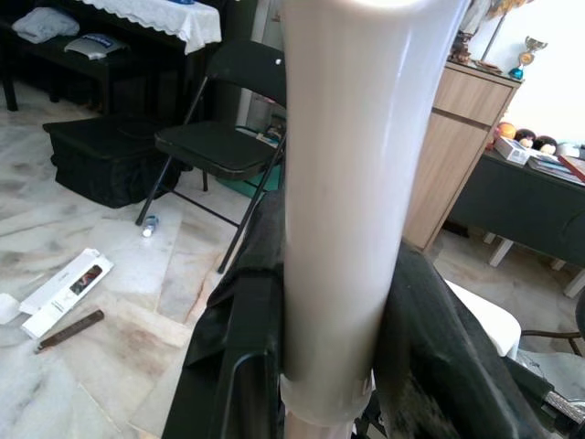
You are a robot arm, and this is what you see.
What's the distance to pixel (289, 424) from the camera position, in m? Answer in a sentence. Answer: The depth of pixel (289, 424) is 0.094 m.
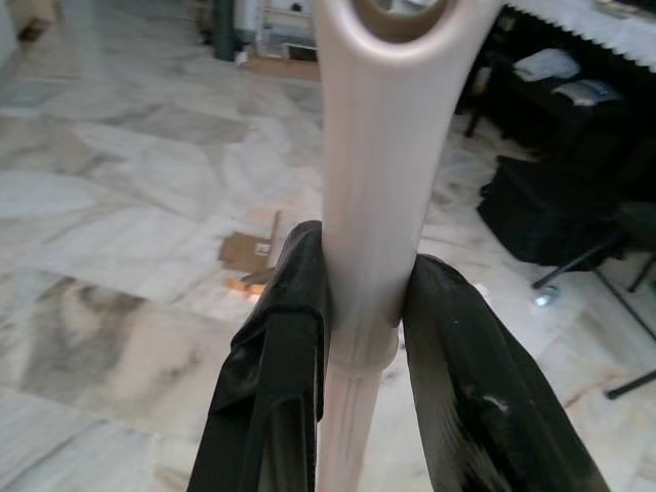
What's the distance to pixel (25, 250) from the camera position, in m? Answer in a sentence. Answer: The depth of pixel (25, 250) is 1.093 m.
